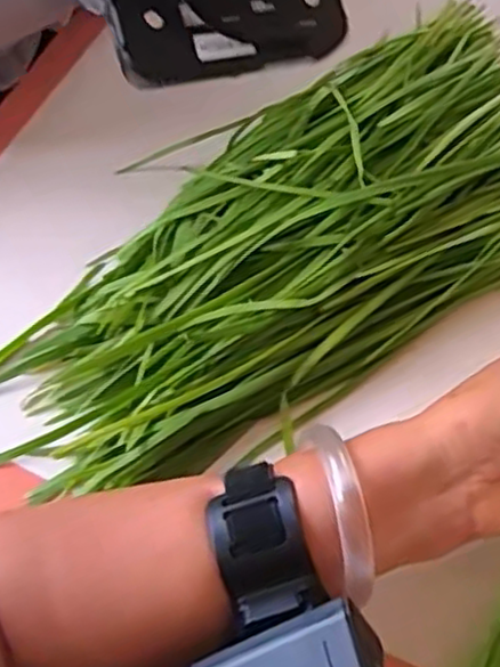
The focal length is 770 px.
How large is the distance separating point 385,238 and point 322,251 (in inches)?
1.29

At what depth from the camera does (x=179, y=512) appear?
325mm

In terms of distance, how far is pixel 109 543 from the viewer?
31.9 centimetres

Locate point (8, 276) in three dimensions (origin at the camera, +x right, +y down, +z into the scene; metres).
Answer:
(-0.136, -0.034, 0.448)

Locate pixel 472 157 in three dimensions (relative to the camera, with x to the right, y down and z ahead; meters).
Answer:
(0.120, -0.096, 0.401)

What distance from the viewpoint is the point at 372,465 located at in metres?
0.318

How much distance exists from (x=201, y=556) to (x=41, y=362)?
5.80 inches

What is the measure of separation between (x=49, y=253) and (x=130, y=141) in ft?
0.265

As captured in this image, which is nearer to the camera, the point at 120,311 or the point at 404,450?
the point at 404,450

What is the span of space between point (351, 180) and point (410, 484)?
164 millimetres

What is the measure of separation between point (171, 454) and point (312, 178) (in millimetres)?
157

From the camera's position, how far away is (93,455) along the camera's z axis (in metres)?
0.383

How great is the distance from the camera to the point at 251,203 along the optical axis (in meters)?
0.400

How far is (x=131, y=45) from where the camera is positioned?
0.316m

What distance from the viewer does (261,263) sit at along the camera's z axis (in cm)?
39.3

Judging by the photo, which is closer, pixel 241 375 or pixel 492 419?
pixel 492 419

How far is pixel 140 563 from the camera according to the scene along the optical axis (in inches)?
12.42

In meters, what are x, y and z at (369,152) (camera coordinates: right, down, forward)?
(0.064, -0.098, 0.402)

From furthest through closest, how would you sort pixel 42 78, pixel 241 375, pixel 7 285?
pixel 42 78 > pixel 7 285 > pixel 241 375

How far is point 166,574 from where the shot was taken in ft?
1.033

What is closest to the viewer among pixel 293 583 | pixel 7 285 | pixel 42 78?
pixel 293 583

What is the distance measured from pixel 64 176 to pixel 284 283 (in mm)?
161

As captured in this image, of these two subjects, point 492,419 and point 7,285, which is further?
point 7,285
